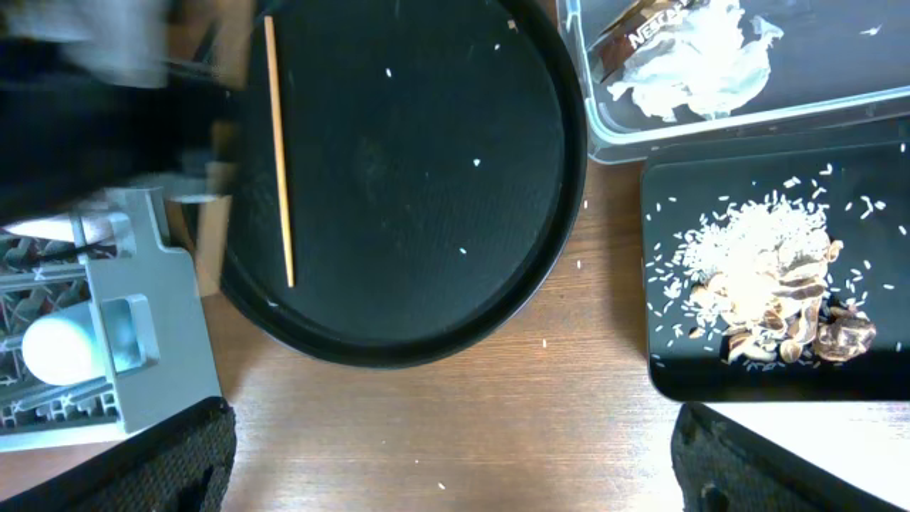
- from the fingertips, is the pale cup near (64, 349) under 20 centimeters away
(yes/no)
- No.
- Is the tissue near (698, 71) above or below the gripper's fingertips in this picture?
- In the picture, the tissue near (698, 71) is above the gripper's fingertips.
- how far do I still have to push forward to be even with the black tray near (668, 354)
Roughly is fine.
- The black tray near (668, 354): 23 centimeters.
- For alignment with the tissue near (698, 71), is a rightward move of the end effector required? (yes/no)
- Yes.
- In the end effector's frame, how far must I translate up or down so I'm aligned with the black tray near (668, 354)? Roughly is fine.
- The up/down move of the end effector in its own frame that lines it up with the black tray near (668, 354) is 16 centimeters down.
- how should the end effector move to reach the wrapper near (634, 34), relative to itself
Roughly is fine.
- It's 13 centimeters right, 8 centimeters up and 29 centimeters forward.
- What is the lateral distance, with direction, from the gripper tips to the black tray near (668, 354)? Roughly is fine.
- 17 centimeters right, more or less.
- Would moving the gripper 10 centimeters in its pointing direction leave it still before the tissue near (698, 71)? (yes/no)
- Yes.
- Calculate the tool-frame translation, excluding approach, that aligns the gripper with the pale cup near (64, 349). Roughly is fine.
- Aligning the claw with the pale cup near (64, 349) in the gripper's frame takes 31 centimeters left and 15 centimeters down.
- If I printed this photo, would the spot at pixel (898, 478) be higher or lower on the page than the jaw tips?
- In the photo, the spot at pixel (898, 478) appears lower than the jaw tips.
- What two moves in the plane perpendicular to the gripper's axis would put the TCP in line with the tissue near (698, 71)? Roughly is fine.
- The sideways and vertical offset from the gripper's axis to the tissue near (698, 71) is 17 centimeters right and 5 centimeters up.
